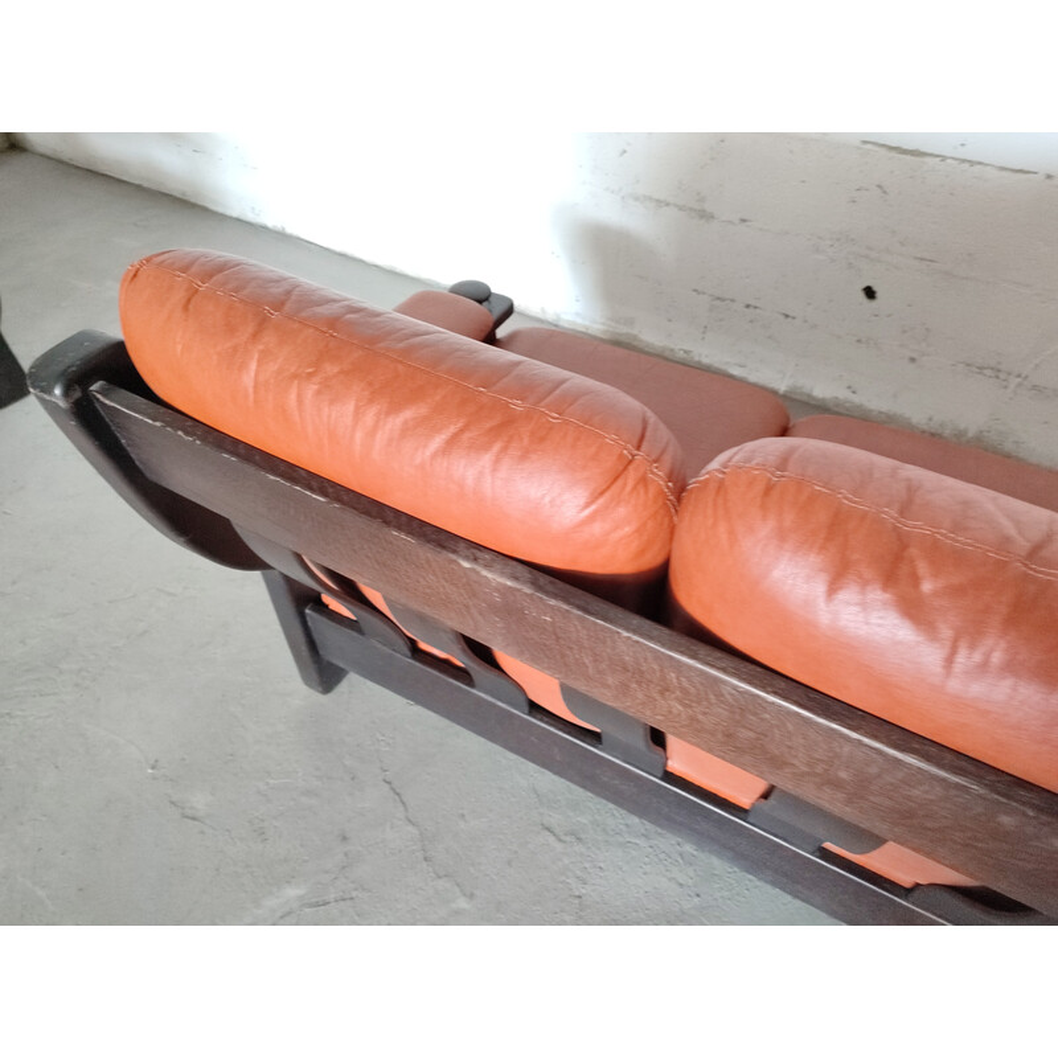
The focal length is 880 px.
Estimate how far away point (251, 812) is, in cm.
120.4
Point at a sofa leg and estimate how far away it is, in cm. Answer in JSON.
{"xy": [300, 631], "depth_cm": 117.5}
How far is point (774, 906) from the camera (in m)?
1.104
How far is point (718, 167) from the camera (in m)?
1.611
